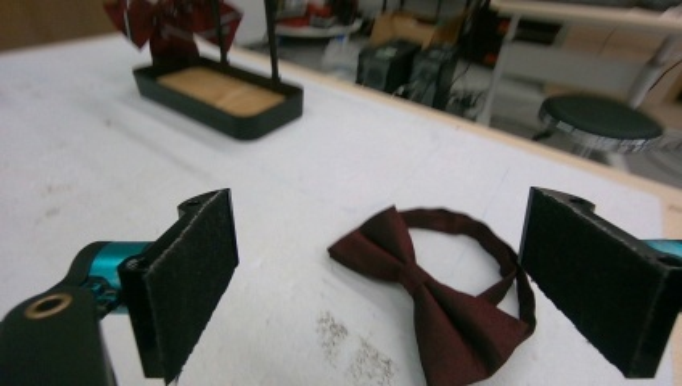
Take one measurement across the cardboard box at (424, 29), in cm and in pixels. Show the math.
Physical size ≈ 61.1 cm
Edges: (374, 28), (459, 31)
Size in pixels = √((459 - 374)² + (31 - 28)²) = 85 px
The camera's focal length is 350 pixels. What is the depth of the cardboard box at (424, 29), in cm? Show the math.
Distance from the camera = focal length × physical size / size in pixels = 350 × 61.1 / 85 = 251.6 cm
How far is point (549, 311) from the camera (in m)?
0.212
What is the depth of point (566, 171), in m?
0.342
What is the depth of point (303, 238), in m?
0.250
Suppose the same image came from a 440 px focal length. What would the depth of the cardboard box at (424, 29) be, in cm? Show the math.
Distance from the camera = focal length × physical size / size in pixels = 440 × 61.1 / 85 = 316.3 cm
